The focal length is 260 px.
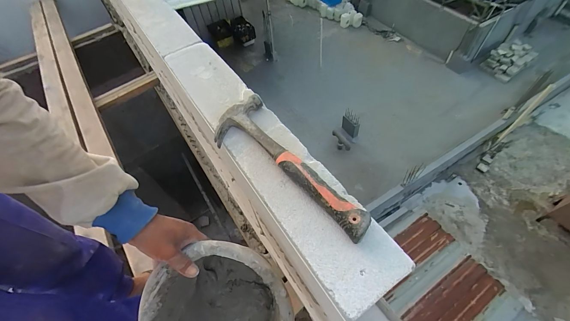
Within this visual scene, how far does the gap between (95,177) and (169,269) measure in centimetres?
17.9

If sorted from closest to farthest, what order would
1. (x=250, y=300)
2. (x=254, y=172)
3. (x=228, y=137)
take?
1. (x=254, y=172)
2. (x=228, y=137)
3. (x=250, y=300)

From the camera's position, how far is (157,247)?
1.250ft

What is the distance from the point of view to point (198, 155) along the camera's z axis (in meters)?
1.436

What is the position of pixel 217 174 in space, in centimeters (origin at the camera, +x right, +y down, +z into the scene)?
(-34.1, 7.0, 131.4)

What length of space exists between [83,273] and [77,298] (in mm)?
80

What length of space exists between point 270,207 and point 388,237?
0.149 m

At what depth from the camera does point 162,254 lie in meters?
0.383

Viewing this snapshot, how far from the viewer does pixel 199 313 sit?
53.1 centimetres

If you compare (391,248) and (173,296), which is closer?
(391,248)

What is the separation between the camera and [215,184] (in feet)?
4.469

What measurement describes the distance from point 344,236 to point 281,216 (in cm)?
8.2

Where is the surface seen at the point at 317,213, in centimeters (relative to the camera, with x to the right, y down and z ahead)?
(4.1, 6.7, 33.5)

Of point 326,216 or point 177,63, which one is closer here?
point 326,216

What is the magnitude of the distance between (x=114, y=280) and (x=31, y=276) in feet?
0.978

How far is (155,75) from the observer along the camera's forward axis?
168.8cm

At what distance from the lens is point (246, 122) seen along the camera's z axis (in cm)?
40.9

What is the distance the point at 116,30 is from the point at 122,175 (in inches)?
95.96

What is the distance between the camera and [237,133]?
16.56 inches

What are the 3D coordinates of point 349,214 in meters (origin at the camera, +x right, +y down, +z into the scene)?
(0.074, 0.062, 0.301)

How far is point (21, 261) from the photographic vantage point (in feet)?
1.734

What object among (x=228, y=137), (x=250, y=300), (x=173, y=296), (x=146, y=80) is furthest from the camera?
(x=146, y=80)

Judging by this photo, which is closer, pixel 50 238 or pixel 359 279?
pixel 359 279
